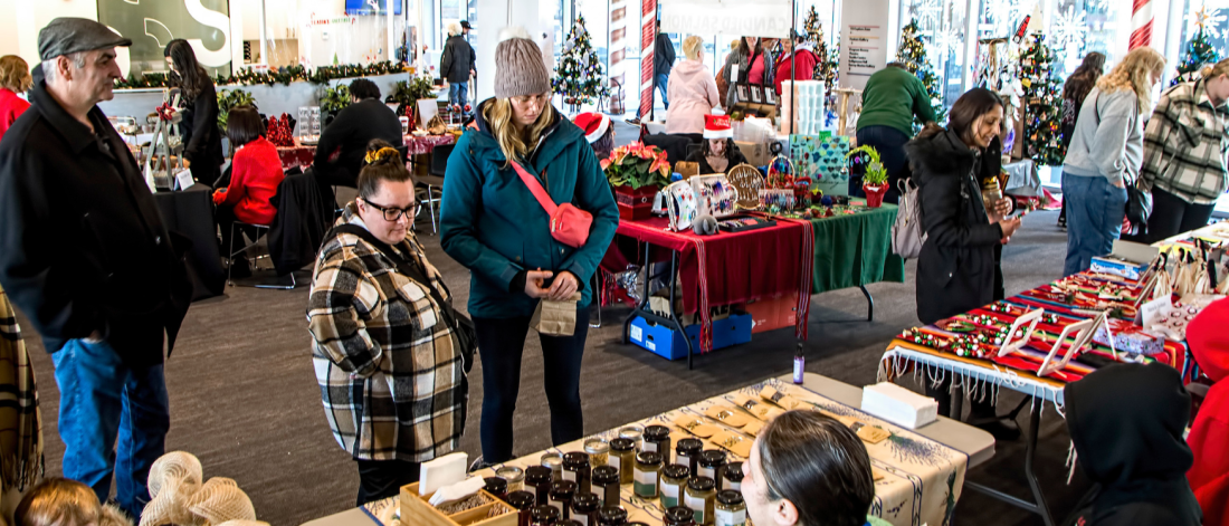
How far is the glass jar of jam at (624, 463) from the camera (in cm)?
199.1
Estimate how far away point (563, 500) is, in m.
1.767
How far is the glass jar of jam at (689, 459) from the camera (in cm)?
196.3
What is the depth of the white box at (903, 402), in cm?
235.3
